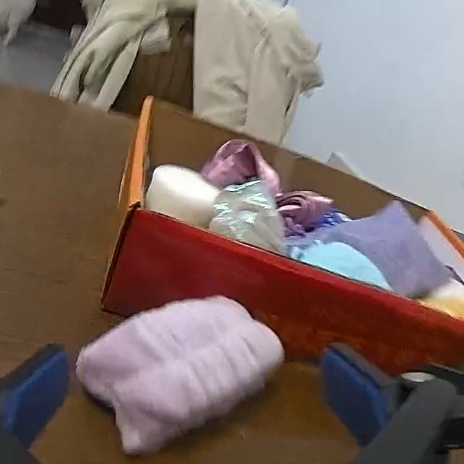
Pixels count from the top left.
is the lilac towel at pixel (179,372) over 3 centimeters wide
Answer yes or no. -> yes
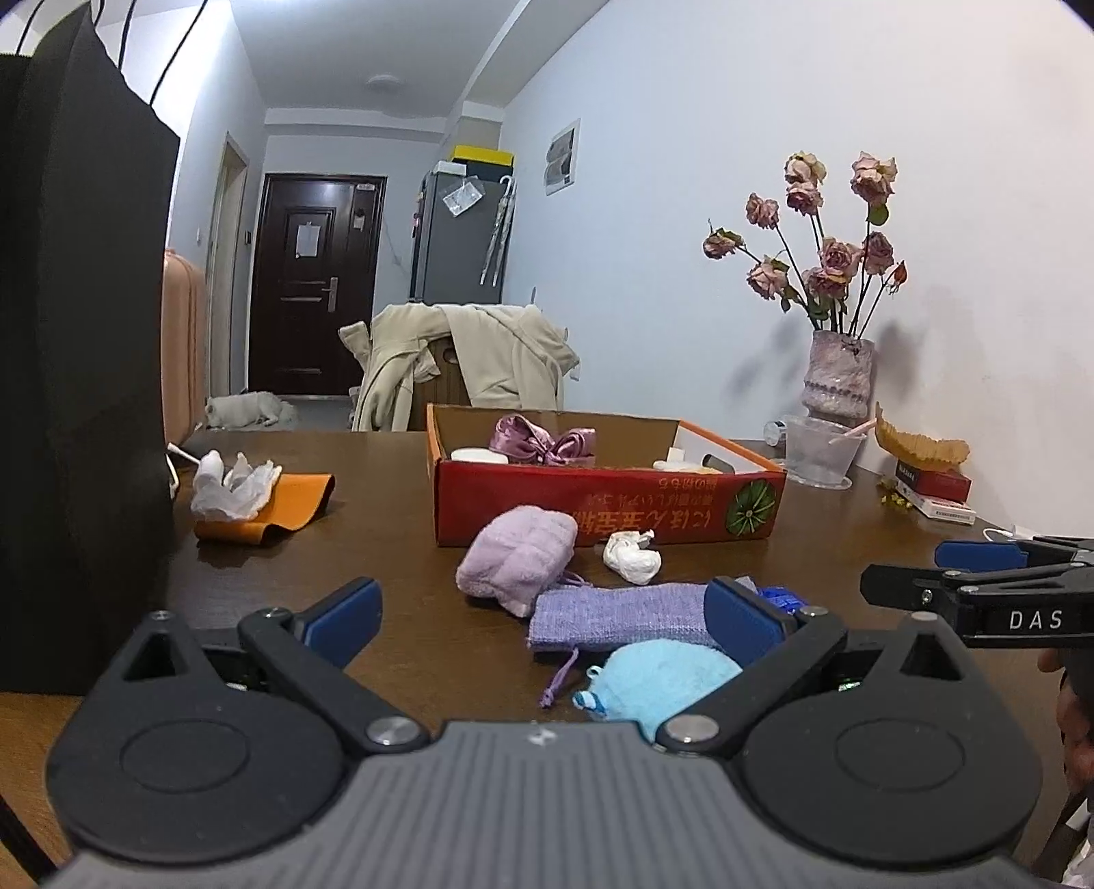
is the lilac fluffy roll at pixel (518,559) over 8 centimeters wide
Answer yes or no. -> no
